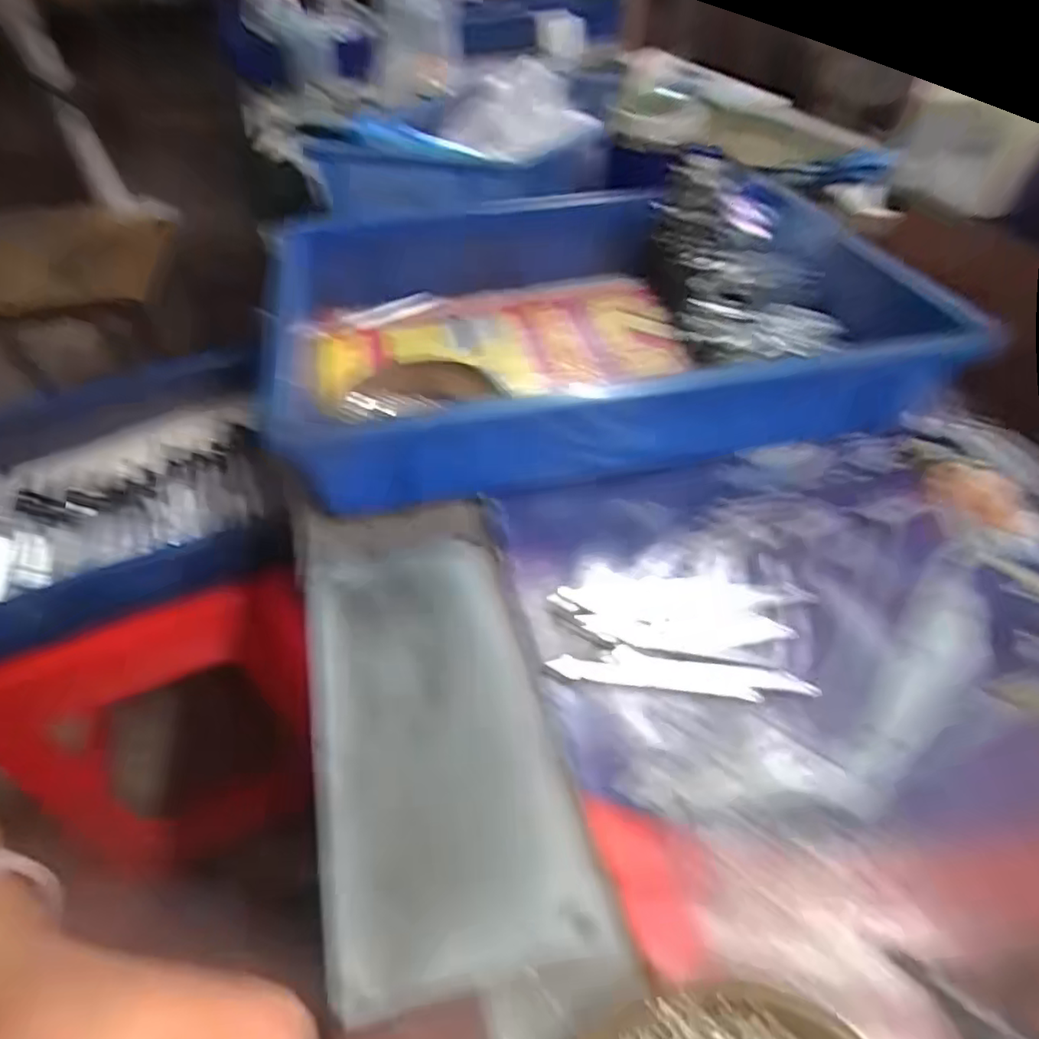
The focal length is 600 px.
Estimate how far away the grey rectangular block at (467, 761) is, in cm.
26.9
